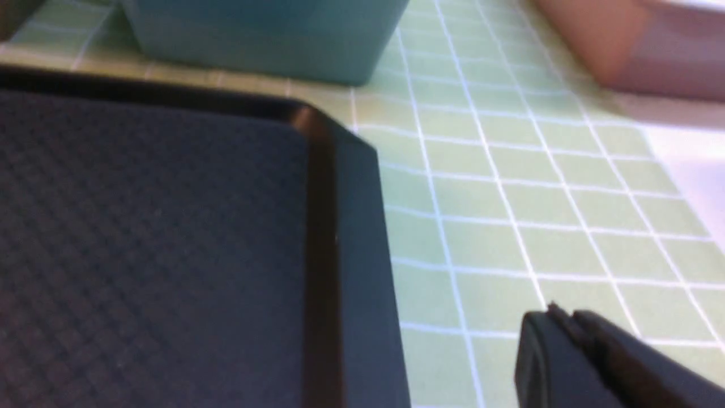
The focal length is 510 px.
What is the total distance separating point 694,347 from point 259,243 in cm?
23.0

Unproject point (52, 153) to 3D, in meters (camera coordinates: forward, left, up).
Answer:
(0.285, 0.176, 0.033)

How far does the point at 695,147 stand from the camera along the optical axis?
404 millimetres

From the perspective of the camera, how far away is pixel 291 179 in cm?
30.3

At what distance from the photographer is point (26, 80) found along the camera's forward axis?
313mm

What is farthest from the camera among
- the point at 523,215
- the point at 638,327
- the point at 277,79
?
the point at 277,79

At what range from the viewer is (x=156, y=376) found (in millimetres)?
207

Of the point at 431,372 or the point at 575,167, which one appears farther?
the point at 575,167

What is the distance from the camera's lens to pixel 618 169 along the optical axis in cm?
36.8

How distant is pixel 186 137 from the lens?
31.3 centimetres

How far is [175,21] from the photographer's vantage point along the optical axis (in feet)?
1.11

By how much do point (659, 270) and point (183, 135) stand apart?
0.29 m

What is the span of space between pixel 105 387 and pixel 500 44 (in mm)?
424

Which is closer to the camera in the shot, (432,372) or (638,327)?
(432,372)

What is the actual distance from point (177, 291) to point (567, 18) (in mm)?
433

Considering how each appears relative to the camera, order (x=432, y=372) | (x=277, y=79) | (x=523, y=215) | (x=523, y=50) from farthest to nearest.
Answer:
(x=523, y=50) → (x=277, y=79) → (x=523, y=215) → (x=432, y=372)

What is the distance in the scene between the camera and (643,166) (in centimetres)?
37.5

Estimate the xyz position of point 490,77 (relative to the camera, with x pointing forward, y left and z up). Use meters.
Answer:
(0.435, -0.100, 0.115)

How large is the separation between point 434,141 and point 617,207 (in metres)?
0.13

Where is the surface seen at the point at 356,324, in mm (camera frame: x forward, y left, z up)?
(221, 7, -48)

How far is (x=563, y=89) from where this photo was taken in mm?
439

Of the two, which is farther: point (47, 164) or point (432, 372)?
point (47, 164)

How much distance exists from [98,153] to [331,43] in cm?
16.5
